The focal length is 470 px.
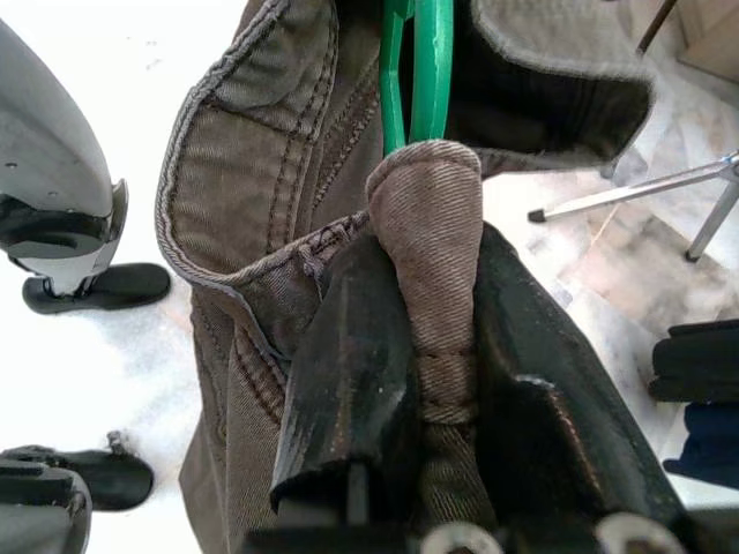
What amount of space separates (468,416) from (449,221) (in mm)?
26

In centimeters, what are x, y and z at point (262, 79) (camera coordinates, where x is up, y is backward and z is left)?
(4.6, -11.1, 2.6)

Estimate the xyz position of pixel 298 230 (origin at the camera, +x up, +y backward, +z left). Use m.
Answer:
(0.011, -0.121, 0.019)

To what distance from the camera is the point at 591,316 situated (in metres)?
0.956

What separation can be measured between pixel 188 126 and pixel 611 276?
1063mm

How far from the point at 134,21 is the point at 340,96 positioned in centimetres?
93.4

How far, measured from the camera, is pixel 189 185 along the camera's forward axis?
4.05 inches

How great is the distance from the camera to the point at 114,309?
67.2 centimetres

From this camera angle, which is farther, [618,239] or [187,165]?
[618,239]

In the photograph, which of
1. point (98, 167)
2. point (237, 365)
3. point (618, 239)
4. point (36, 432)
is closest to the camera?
point (237, 365)

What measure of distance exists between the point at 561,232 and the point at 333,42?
0.975 metres

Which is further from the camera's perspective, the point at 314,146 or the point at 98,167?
the point at 98,167

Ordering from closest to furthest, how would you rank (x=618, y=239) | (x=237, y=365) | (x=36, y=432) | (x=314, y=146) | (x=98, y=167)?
(x=237, y=365)
(x=314, y=146)
(x=98, y=167)
(x=36, y=432)
(x=618, y=239)

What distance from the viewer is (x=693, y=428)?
2.788 feet

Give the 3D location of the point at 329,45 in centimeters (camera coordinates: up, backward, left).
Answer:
(6.0, -12.2, 1.1)

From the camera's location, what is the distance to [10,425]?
592 mm

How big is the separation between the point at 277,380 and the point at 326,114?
75 millimetres

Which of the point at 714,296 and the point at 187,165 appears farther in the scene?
the point at 714,296

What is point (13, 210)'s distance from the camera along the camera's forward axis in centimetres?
31.7

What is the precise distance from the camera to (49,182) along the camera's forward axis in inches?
11.64

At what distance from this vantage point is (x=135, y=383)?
25.65 inches

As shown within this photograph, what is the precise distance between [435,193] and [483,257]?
0.040 ft

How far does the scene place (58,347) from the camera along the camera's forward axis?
63.5 centimetres
